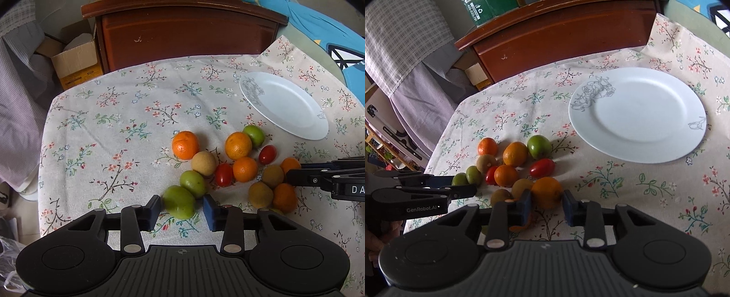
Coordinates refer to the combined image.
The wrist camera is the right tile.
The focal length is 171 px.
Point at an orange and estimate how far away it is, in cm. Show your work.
Location: (546, 193)
Edge pixels: (542, 177), (553, 208)
Size in pixels = √((553 − 542)² + (208 − 177)²) = 33 px
Actual size ≈ 2.9 cm
Depth = focal length × actual size ÷ size in pixels = 171 × 2.9 ÷ 33 = 15.0 cm
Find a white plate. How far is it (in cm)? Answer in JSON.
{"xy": [638, 114], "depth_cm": 20.4}
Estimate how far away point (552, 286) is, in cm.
3.8
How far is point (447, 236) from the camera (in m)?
0.05
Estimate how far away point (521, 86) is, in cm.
36.7
